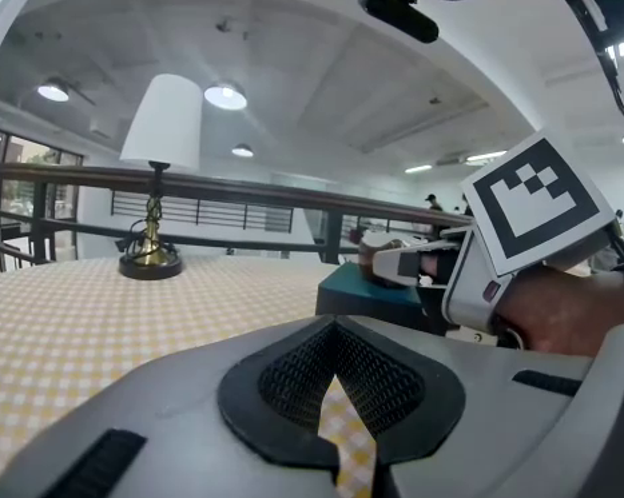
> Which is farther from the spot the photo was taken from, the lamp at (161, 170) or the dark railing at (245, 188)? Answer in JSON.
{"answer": "dark railing"}
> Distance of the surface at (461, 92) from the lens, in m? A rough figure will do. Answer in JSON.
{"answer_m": 2.4}
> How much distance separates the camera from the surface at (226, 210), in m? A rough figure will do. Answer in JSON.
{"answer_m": 6.0}
